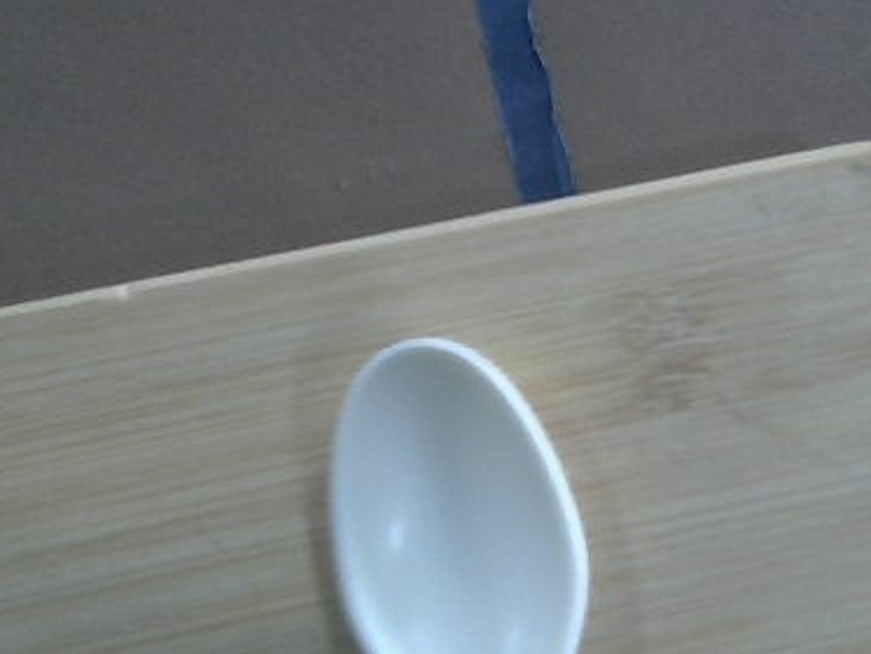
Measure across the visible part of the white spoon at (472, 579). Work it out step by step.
Physical span ≈ 3.6 cm
Endpoints: (337, 579), (589, 579)
Span in the image = 589 - 337 = 252 px
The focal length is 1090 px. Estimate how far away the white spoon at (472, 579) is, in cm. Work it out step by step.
Depth = focal length × physical span / span in the image = 1090 × 3.6 / 252 = 15.6 cm
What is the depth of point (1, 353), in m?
0.165
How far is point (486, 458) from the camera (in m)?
0.157
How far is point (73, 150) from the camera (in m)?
0.179
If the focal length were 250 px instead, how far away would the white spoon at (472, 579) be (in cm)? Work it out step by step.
Depth = focal length × physical span / span in the image = 250 × 3.6 / 252 = 3.6 cm
